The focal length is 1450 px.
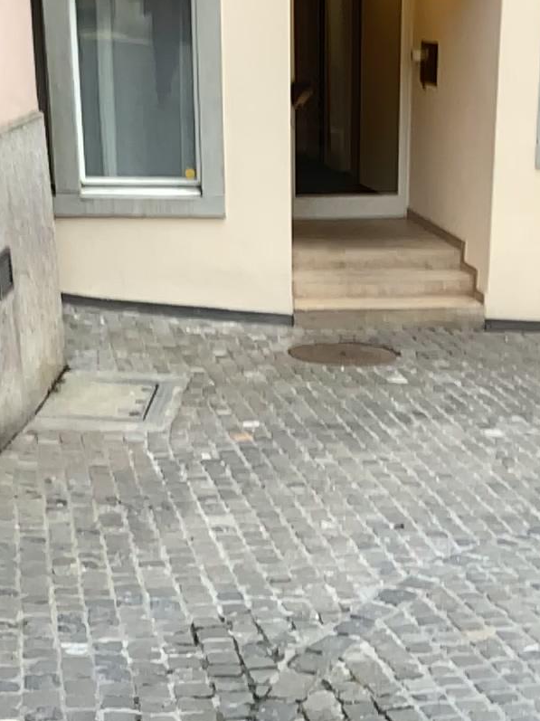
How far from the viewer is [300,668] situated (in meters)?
4.21

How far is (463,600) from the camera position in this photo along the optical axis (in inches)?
188

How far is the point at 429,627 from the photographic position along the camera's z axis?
4534mm

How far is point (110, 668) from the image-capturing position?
4.20 meters

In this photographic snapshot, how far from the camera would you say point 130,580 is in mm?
4927
